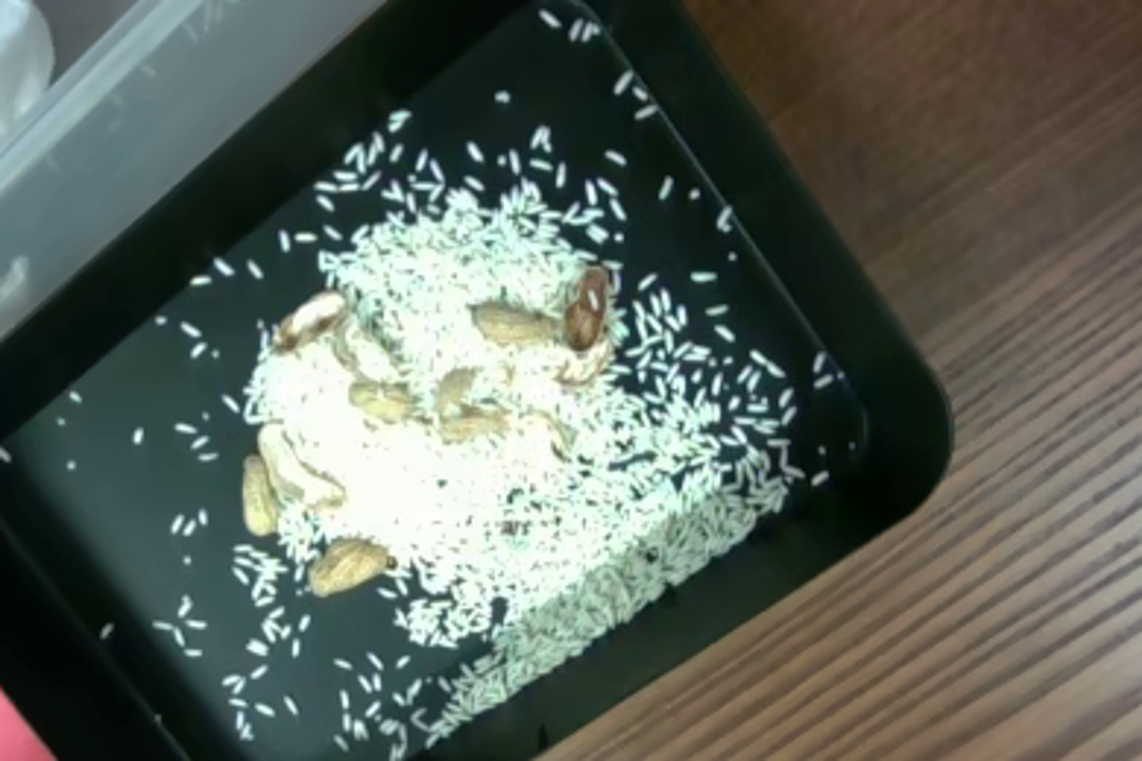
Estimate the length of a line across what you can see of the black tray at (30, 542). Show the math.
Actual span ≈ 19.2 cm
Edges: (208, 162), (588, 721)
Apparent span = √((588 − 208)² + (721 − 162)²) = 676 px
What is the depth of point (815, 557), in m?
0.27
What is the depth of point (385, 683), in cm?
31.4
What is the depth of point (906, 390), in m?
0.25
